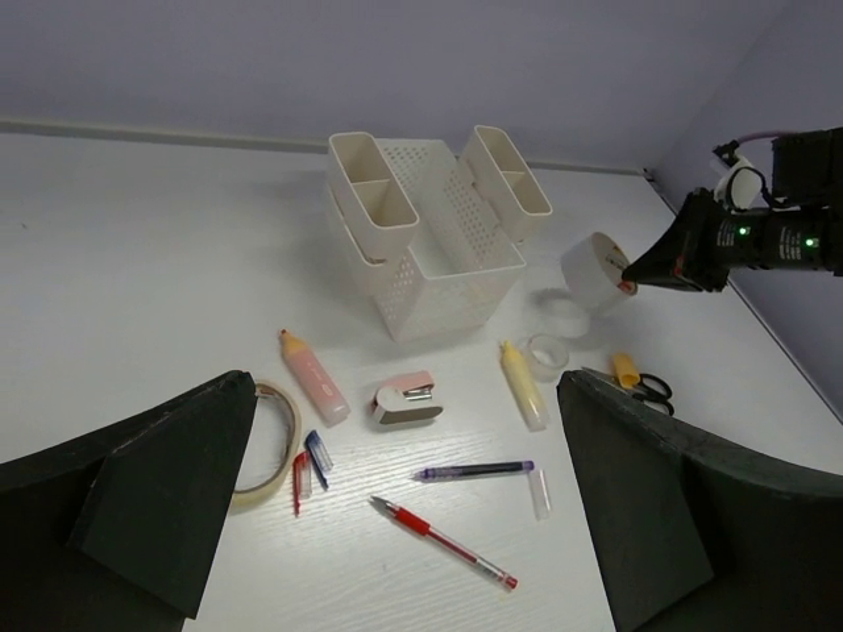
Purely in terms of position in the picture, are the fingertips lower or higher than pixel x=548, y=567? Higher
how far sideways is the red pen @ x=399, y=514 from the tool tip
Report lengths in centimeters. Left: 1.4 cm
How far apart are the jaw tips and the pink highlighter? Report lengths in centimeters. Approx. 32.2 cm
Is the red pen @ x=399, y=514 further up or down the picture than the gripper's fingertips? Down
